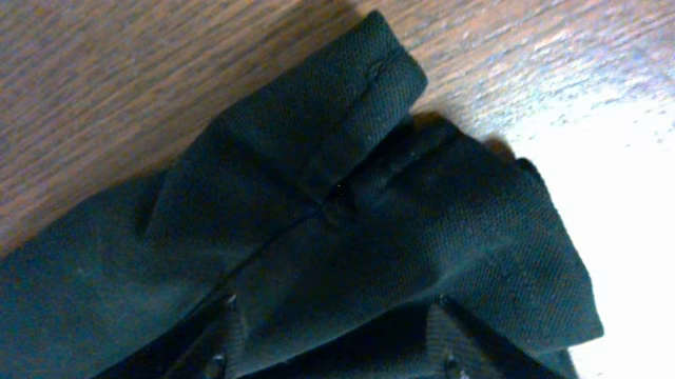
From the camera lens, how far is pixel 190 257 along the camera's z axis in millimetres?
113

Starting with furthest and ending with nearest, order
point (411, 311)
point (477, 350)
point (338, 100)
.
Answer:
1. point (411, 311)
2. point (338, 100)
3. point (477, 350)

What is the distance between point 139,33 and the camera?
95 millimetres

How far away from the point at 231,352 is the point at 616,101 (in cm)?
12.5

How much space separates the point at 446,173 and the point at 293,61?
5.2 centimetres

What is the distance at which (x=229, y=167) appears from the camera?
0.102 m

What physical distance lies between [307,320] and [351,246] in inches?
1.08

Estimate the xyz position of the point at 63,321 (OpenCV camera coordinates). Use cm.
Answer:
(-10.9, 5.4, 13.6)

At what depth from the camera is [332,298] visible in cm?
10.4

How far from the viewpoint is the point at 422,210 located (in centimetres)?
9.5

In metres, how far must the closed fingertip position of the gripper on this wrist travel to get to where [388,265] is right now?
0.021

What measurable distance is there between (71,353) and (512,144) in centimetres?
18.8

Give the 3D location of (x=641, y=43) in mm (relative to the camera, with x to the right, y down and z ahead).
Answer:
(78, -37, 86)

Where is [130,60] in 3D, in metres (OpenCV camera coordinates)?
(-0.059, -0.037, 0.098)

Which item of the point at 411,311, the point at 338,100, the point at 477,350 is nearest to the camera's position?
the point at 477,350

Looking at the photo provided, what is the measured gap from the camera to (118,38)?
9.6 centimetres

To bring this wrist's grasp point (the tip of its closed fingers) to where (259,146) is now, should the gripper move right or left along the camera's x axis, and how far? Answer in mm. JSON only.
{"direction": "left", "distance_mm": 21}

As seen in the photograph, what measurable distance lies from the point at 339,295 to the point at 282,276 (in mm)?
20

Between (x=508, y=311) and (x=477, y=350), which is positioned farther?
(x=508, y=311)

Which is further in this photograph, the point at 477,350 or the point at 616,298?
the point at 616,298

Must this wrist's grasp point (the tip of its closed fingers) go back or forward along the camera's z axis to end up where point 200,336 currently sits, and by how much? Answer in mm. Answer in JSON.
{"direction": "back", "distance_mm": 25}

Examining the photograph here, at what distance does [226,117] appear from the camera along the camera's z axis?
0.097 m

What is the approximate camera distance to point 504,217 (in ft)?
0.294

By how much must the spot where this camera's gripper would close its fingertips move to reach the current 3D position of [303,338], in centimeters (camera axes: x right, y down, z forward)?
(-1.0, 1.2, 1.2)

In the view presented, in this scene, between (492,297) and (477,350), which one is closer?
(477,350)

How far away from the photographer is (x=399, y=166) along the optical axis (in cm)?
9.8
